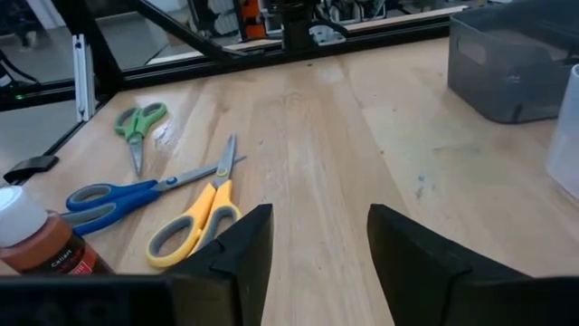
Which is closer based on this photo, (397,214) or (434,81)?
(397,214)

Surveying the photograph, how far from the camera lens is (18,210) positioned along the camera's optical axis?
6.17 inches

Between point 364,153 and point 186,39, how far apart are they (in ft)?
1.29

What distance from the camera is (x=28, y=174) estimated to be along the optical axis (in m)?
0.36

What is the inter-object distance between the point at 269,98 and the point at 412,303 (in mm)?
385

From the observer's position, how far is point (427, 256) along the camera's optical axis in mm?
67

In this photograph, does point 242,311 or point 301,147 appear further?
point 301,147

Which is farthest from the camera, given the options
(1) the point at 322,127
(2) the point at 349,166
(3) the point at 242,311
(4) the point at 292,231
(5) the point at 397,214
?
(1) the point at 322,127

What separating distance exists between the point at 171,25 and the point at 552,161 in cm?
54.1

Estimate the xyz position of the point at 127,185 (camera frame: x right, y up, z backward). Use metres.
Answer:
(-0.177, -0.021, -0.316)

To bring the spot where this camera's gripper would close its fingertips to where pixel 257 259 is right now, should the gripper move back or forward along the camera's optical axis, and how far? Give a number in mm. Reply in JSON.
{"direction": "back", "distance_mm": 31}

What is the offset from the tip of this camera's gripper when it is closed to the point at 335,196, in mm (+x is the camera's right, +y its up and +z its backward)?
(28, -9, -149)

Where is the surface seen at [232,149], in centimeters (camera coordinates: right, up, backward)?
(-6.6, 1.8, -33.2)

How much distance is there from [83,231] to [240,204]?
0.450 ft

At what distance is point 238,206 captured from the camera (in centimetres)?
26.5

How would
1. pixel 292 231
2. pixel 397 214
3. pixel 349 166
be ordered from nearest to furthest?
1. pixel 397 214
2. pixel 292 231
3. pixel 349 166

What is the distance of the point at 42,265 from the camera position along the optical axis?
0.17 metres

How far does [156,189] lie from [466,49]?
0.36m

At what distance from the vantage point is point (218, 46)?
534mm

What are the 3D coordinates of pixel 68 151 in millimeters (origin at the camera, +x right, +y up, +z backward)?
(-303, 19, -396)

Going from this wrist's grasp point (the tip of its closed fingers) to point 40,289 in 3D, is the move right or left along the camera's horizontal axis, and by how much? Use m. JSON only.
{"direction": "left", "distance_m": 0.041}

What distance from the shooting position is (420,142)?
299 mm

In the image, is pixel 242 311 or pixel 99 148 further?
pixel 99 148

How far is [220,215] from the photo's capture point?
9.92 inches

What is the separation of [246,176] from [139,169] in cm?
13.1

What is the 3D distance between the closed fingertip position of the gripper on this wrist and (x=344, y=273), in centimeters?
11.0

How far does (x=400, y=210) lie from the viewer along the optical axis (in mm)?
236
